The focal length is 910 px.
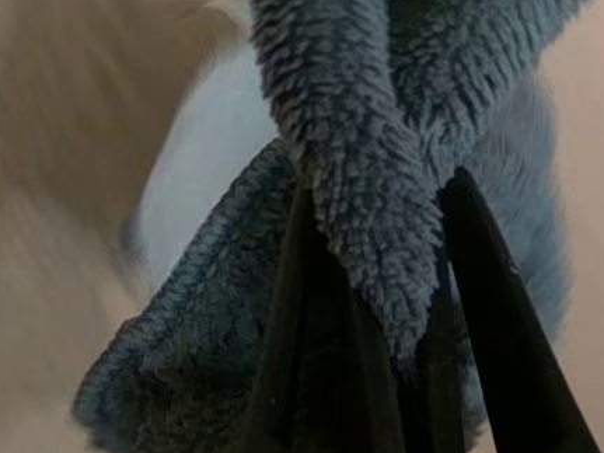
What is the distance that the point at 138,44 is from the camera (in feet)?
1.012

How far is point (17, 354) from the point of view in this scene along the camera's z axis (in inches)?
12.95

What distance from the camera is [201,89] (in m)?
0.322

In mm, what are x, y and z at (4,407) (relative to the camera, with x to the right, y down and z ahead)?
(-109, 67, 334)

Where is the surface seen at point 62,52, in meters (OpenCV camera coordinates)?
(-0.079, -0.057, 0.299)

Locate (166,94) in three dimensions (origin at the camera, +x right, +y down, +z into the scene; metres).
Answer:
(-0.048, -0.046, 0.319)

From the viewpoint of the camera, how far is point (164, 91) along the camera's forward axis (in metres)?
0.318

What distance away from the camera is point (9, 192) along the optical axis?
1.008ft

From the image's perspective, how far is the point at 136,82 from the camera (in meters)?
0.313

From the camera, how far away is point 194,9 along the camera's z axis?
0.312 meters

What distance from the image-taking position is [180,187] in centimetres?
33.0

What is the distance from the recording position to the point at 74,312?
0.333 m
